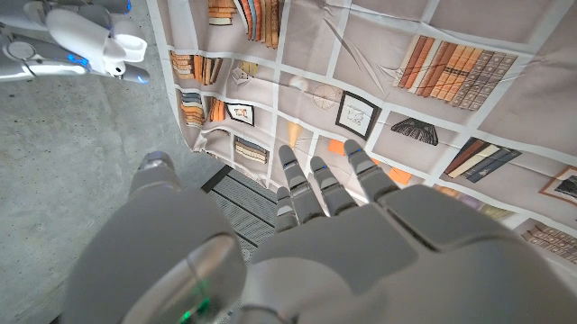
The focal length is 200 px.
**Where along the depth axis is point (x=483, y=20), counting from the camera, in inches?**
Around 14.8 in.

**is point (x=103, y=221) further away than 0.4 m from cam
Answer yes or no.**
Yes

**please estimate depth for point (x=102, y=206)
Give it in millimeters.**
Roughly 951 mm.

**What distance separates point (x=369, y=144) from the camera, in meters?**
It's roughly 0.585 m from the lens.

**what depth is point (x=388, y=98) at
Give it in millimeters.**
That's 504 mm.

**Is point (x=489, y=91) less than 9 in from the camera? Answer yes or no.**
No

